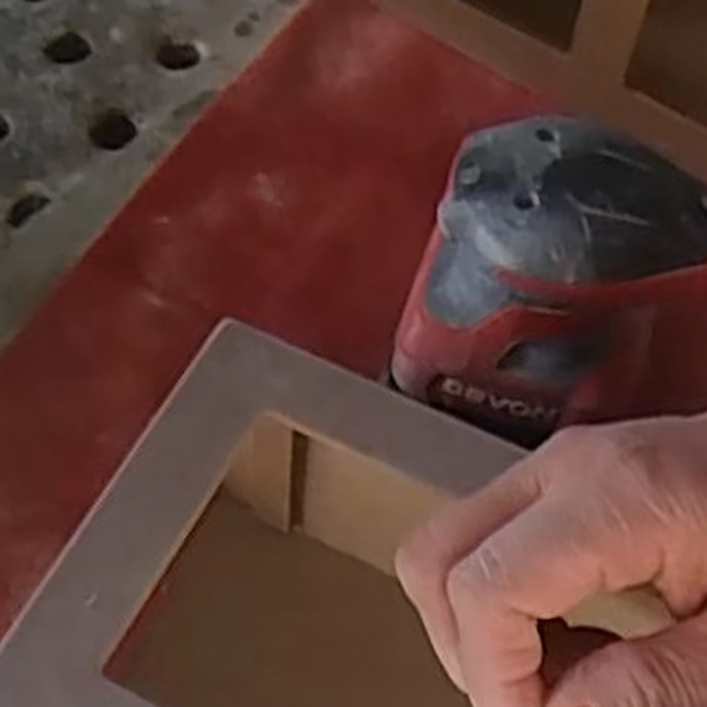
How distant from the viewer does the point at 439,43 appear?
0.624 m

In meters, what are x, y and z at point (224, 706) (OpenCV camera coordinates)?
(-0.048, 0.130, 0.410)

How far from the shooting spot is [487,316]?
44.2cm

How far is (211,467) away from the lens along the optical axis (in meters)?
0.343

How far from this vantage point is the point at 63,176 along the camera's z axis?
22.45 inches

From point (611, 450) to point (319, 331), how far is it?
10.49 inches

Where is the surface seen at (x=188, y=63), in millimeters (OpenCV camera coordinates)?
(-90, -158, 623)

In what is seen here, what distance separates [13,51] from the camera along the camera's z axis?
0.617m

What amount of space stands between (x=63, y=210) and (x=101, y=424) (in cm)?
13.0

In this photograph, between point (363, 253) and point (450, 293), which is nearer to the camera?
point (450, 293)

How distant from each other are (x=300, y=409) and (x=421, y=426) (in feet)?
0.125

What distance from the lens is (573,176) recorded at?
409mm

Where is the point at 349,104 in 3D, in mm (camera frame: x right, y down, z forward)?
(-3, -129, 598)

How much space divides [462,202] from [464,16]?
0.238m

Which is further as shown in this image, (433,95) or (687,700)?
(433,95)

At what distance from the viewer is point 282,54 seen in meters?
0.613

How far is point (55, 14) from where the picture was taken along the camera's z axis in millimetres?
634

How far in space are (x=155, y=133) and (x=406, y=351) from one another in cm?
20.7

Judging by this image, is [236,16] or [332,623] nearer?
[332,623]

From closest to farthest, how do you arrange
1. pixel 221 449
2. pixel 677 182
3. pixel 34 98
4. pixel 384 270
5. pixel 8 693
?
pixel 8 693
pixel 221 449
pixel 677 182
pixel 384 270
pixel 34 98

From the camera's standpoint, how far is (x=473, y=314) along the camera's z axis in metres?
0.445

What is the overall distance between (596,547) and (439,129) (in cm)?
36.6

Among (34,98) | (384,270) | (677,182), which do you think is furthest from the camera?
(34,98)
